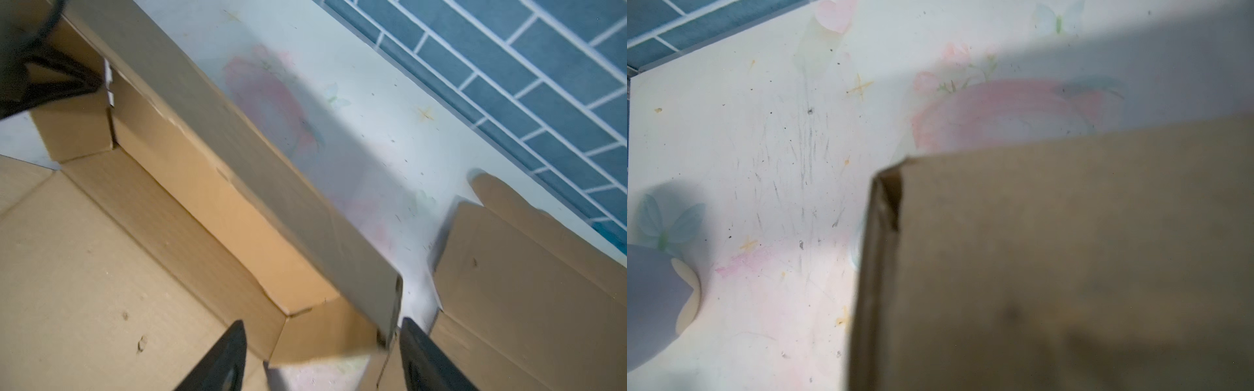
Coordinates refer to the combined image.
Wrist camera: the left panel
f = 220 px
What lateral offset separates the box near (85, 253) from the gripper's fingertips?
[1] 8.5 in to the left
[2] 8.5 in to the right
[1]
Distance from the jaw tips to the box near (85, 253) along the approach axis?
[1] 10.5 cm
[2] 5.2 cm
[1]
